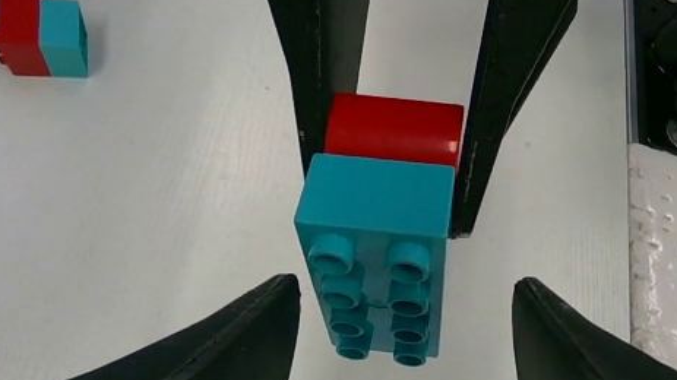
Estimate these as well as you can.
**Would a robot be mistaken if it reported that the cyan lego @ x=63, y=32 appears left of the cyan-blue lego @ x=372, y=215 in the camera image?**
no

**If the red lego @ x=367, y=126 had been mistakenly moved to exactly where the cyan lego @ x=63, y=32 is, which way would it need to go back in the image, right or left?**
right

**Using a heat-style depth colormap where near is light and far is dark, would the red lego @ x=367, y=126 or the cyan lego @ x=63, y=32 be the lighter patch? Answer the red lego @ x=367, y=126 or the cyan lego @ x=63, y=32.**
the red lego

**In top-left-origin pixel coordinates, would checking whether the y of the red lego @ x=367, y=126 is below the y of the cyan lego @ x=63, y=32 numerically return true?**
no

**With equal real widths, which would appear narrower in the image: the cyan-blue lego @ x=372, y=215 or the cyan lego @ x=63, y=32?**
the cyan lego

